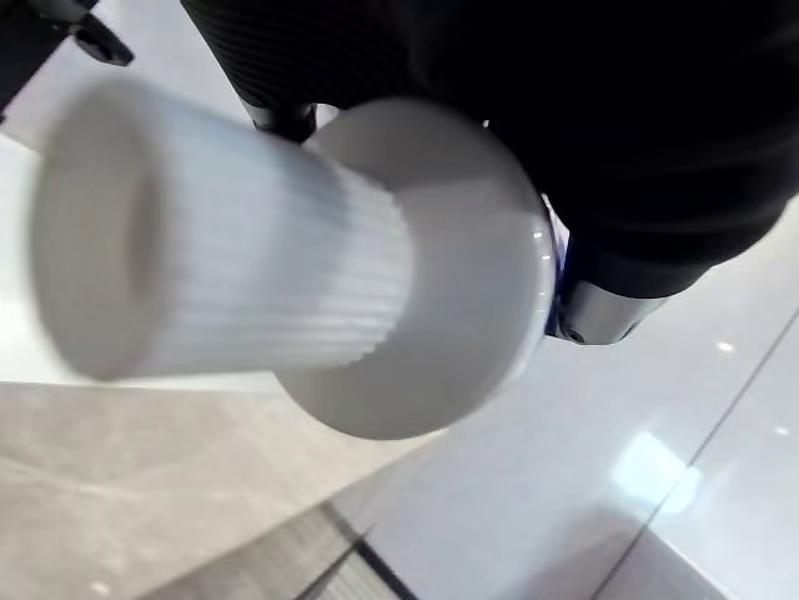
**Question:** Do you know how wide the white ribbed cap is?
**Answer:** roughly 37 mm

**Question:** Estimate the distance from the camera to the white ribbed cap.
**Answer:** roughly 48 mm

